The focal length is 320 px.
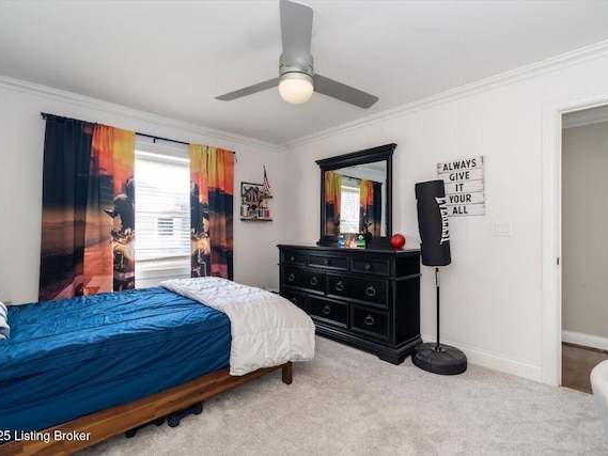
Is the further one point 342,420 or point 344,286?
point 344,286

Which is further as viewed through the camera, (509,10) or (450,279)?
(450,279)

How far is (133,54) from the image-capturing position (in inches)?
97.3

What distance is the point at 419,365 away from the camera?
111 inches

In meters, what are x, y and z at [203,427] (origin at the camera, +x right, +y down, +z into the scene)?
(-0.62, 1.25, 2.02)

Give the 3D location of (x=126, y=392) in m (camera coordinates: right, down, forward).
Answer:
(-0.99, 0.92, 1.82)

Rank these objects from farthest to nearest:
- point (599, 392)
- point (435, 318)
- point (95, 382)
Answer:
point (435, 318), point (95, 382), point (599, 392)

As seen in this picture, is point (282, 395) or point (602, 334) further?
point (602, 334)

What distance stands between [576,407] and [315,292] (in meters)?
2.37

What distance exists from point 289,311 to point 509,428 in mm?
1599

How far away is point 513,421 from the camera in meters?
2.03

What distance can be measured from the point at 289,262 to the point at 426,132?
2153 mm

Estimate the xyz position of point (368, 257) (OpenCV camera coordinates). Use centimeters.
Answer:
(64, 30, 317)

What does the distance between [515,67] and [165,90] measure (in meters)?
3.10

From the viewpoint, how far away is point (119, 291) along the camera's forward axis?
10.8 ft

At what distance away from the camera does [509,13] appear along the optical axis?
76.4 inches

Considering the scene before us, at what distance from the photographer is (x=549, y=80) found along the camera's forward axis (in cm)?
252

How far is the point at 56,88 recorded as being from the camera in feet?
10.1

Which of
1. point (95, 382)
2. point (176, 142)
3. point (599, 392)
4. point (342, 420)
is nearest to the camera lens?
point (599, 392)

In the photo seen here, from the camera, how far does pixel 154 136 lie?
12.4 feet

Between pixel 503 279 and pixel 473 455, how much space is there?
155 centimetres

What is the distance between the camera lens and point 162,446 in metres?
1.85

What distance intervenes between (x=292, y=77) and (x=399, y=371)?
248cm
